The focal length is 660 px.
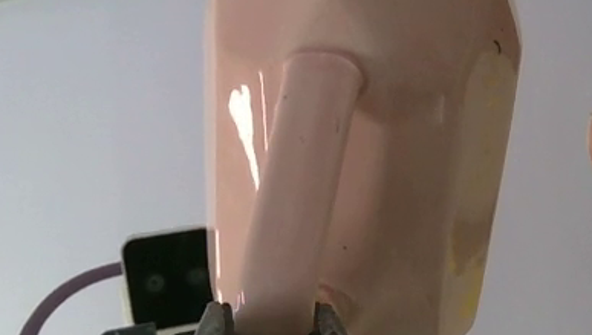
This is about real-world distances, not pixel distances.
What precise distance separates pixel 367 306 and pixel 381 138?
3.6cm

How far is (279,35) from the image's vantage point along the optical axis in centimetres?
13.4

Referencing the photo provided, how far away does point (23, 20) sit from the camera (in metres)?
0.818

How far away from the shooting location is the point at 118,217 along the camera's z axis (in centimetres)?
76.5

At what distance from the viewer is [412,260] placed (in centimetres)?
14.1

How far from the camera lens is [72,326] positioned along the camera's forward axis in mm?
749

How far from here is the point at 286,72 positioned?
13.0 centimetres

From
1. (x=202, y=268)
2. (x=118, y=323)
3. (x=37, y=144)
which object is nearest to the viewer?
(x=202, y=268)

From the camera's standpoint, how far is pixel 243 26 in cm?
13.8

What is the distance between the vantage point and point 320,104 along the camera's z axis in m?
0.128

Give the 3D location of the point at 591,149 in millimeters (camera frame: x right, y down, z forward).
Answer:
(232, -14, 520)

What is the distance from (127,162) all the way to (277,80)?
663mm

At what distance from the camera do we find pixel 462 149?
0.139 meters

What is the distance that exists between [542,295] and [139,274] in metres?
0.492

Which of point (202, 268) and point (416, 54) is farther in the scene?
point (202, 268)

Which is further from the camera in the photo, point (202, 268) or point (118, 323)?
point (118, 323)

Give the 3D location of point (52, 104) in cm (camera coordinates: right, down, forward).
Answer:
(-28.9, -7.3, 79.7)

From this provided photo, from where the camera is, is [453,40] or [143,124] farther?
[143,124]

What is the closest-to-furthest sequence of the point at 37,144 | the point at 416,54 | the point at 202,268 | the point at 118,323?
the point at 416,54 < the point at 202,268 < the point at 118,323 < the point at 37,144

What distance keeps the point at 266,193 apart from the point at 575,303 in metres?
0.607

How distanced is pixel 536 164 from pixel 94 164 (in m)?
0.491

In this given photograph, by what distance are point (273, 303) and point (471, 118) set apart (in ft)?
0.186

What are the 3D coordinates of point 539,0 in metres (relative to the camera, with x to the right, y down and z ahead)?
(0.249, -0.169, 0.688)
